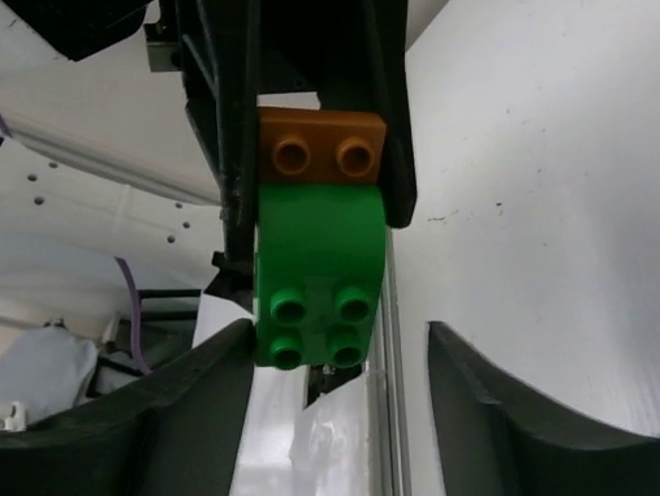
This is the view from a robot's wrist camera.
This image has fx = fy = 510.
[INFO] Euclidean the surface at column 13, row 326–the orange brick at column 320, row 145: 3008 mm
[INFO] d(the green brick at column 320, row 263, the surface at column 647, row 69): 296 mm
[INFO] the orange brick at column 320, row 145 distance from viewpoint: 126 mm
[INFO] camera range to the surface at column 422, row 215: 478 mm
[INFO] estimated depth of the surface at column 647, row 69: 309 mm
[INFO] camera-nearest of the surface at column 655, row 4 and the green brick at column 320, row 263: the green brick at column 320, row 263
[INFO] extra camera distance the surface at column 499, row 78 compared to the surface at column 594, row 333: 154 mm
